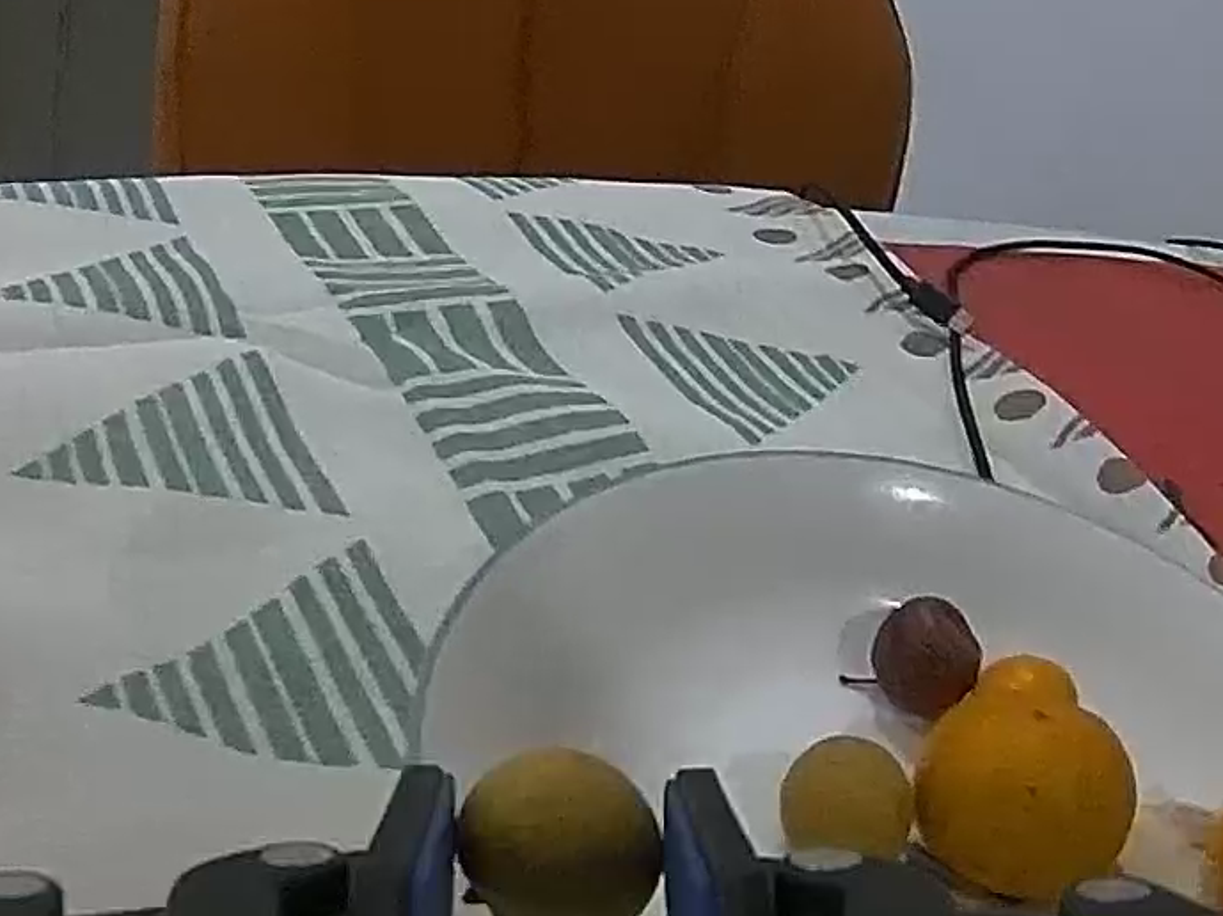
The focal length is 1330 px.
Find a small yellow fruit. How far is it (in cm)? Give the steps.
Pixel: (847, 799)
Endpoints: (778, 795), (913, 798)
Span in pixels = sqrt((913 - 778)**2 + (798 - 795)**2) = 135 px
Physical span ~ 2.4 cm
Depth = focal length * physical span / span in pixels = 1330 * 2.4 / 135 = 23.6 cm
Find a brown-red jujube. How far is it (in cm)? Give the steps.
Pixel: (931, 657)
Endpoints: (884, 696), (964, 616)
Span in pixels = sqrt((964 - 884)**2 + (696 - 616)**2) = 113 px
Physical span ~ 2.4 cm
Depth = focal length * physical span / span in pixels = 1330 * 2.4 / 113 = 28.2 cm
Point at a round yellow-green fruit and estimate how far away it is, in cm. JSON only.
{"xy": [563, 813], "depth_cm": 13.5}
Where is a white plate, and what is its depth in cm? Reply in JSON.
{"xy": [670, 529], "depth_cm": 26.9}
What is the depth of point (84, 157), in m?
1.551
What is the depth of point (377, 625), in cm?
27.1
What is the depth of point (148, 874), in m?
0.208
